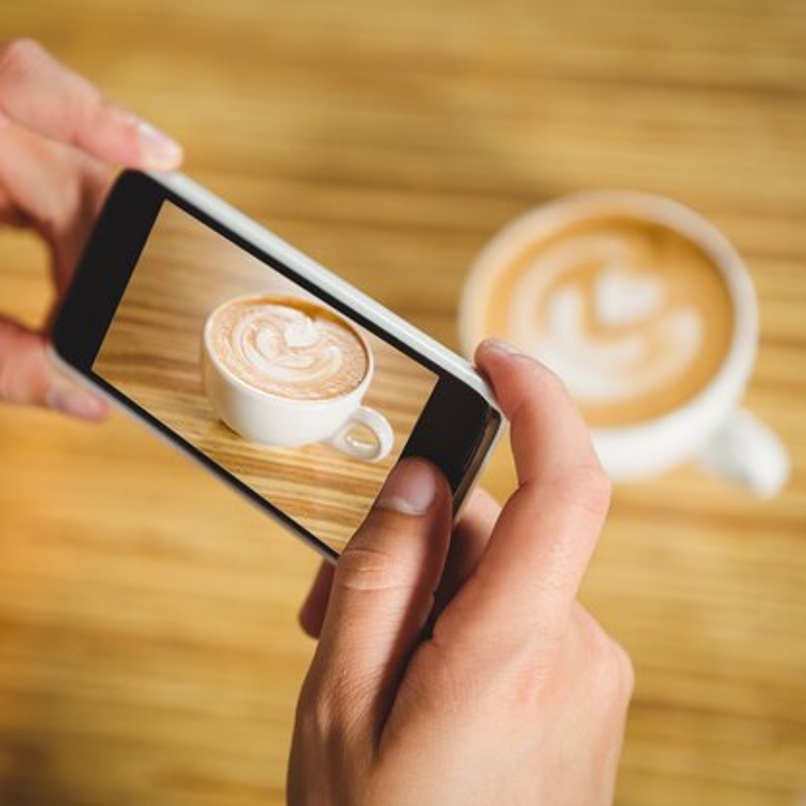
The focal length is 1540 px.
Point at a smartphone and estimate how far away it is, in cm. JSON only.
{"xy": [263, 360], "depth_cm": 40.8}
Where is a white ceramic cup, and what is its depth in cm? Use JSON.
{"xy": [712, 404], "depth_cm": 43.5}
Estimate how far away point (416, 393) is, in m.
0.392
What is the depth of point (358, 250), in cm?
50.8
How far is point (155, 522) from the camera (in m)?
0.484
